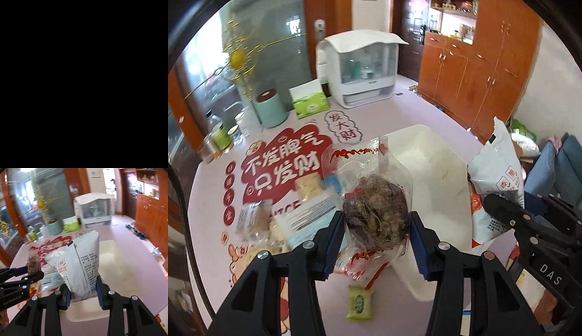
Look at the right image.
I'd like to know which is nearer the camera: point (462, 213) or point (306, 144). -> Point (462, 213).
I'd like to know which is nearer the camera: point (253, 177) or point (491, 73). -> Point (253, 177).
I'd like to know which is nearer the camera: point (400, 97) or point (491, 117). -> Point (400, 97).
I want to know how far point (484, 96) is from the camera. In cm, please. Roughly is fine. Write numbers in words. -> One hundred twenty-seven centimetres.
Measure how far point (253, 177) and point (400, 97) are from each other. In cm, please. Roughly is fine. Write numbers in words. -> Sixty-six centimetres.
